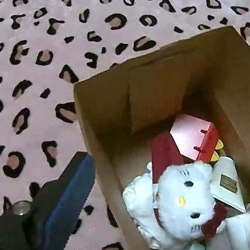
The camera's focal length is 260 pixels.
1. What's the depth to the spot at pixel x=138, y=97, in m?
0.266
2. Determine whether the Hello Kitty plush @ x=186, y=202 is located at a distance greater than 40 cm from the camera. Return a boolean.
false
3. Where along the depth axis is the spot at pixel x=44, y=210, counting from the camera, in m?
0.092
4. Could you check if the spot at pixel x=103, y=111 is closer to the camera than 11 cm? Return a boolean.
false
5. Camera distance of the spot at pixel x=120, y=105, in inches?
10.5
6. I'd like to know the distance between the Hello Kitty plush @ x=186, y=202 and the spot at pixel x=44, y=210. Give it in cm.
15.3
